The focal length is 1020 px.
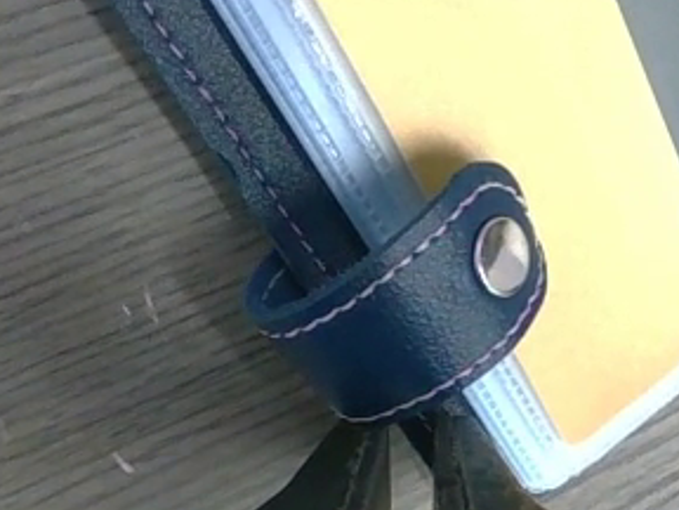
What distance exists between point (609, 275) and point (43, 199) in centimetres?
7.6

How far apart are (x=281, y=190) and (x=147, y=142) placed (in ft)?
0.057

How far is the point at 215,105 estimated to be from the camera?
0.122 metres

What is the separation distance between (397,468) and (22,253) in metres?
0.064

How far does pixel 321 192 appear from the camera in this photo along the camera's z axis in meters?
0.127

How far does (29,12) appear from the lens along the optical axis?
11.9 cm

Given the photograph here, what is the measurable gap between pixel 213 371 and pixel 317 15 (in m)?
0.050

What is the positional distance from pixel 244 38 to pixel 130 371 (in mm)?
46

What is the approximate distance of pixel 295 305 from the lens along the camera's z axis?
122mm

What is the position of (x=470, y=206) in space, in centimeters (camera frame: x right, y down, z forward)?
(1.6, -0.6, 12.1)

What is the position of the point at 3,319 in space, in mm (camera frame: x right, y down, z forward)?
(-41, 8, 128)

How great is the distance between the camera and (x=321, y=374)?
0.124m

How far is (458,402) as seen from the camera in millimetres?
141

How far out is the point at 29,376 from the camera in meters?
0.131

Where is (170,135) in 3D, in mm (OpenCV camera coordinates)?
(-20, -14, 128)

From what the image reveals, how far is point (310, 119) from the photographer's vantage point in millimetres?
122

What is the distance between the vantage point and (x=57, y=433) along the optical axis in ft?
0.442
